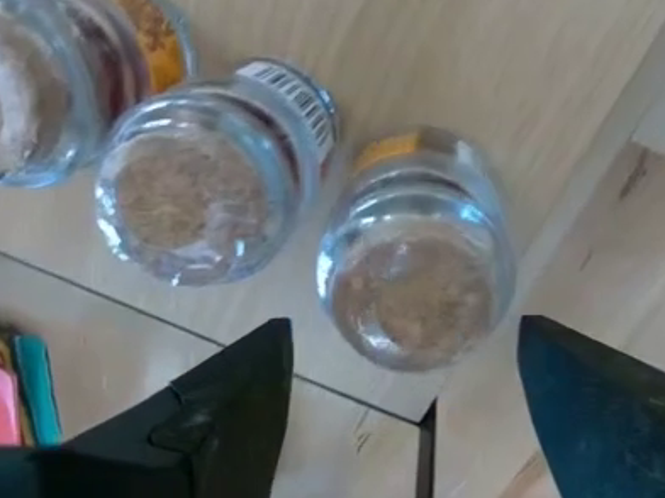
Q: Work out whether pixel 2,334 or pixel 428,336 is the more distant one.
A: Pixel 2,334
Q: Work out whether pixel 502,298 or pixel 29,409 is the more distant one.
A: Pixel 29,409
Q: Work out whether pixel 545,475 or pixel 407,109 is the more distant one.
A: Pixel 545,475
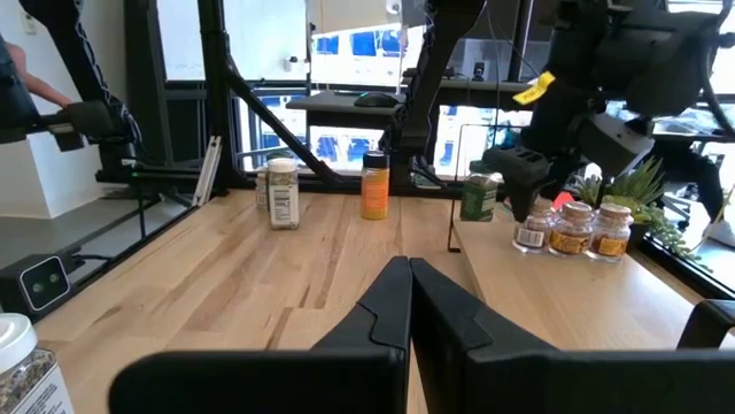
Q: Work out whether pixel 49,292 or pixel 238,132 is the more distant one.
A: Pixel 238,132
Q: Work out whether pixel 679,156 or pixel 485,182 is the more distant one.
A: Pixel 679,156
Q: Work out whether pixel 324,62 or pixel 219,182 is the more distant one.
A: Pixel 324,62
